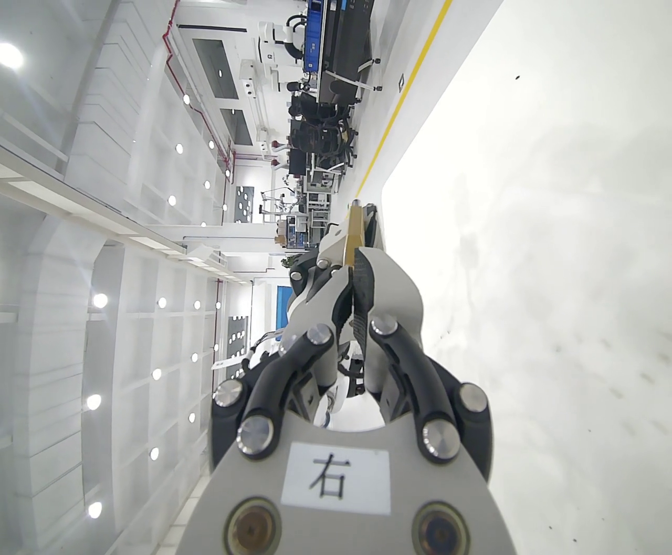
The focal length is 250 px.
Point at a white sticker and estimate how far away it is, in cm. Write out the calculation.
Position in the image: (325, 476)
Edges: (285, 473), (389, 483)
Apparent span = sqrt((389 - 285)^2 + (483 - 473)^2) = 104 px
True span ≈ 2.2 cm
Depth = focal length * true span / apparent span = 250 * 2.2 / 104 = 5.3 cm
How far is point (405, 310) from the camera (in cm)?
9.8
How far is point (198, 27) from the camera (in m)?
3.91
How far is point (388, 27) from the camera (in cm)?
241.7
